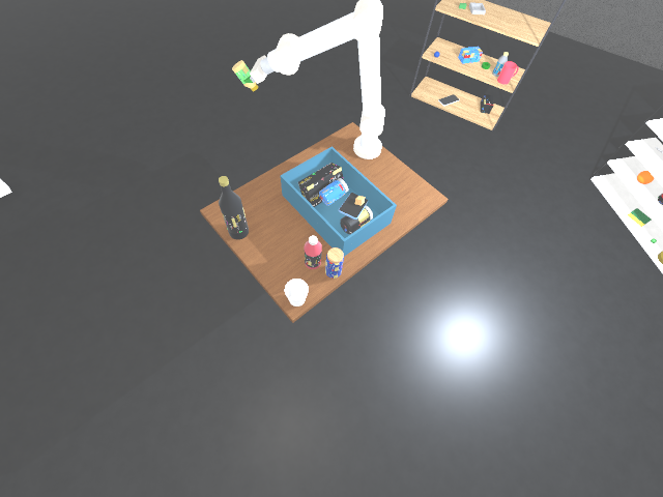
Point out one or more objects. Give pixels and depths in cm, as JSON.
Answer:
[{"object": "phone", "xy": [351, 206], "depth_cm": 138.6}, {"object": "bottle", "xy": [313, 253], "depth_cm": 125.6}, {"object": "box", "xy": [319, 182], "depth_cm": 142.8}, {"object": "cup", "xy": [296, 291], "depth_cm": 129.8}]

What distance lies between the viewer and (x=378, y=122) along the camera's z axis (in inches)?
58.20

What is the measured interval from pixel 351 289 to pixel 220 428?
0.916 meters

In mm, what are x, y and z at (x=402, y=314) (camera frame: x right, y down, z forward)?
(377, 349, 1952)

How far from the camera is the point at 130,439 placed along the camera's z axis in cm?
159.6

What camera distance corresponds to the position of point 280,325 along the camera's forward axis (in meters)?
1.886

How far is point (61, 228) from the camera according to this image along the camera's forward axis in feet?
6.920

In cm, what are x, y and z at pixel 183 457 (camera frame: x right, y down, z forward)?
(-63.2, 89.3, 157.3)

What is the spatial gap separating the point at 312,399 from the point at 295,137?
1723 mm

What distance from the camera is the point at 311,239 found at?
4.040 ft

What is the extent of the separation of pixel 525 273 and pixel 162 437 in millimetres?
2043

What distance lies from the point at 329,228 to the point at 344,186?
20.3 cm

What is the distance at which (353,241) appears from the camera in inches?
52.97

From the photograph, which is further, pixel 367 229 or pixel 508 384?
pixel 508 384

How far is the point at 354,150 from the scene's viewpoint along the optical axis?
1654 mm

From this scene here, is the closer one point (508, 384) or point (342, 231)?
point (342, 231)

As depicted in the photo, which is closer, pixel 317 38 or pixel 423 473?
pixel 317 38

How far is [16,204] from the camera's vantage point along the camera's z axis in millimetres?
2175
